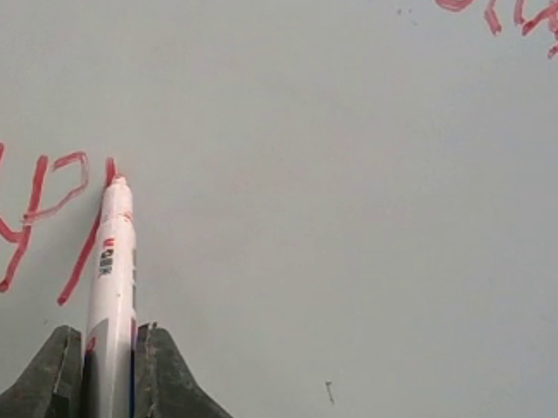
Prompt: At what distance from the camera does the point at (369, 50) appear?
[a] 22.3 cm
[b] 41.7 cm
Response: [a]

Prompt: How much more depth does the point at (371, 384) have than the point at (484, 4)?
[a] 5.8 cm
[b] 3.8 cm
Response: [b]

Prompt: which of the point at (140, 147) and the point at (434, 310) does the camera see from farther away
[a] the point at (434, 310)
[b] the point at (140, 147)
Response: [a]

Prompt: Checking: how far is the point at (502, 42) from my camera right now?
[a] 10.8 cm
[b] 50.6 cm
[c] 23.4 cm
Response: [c]

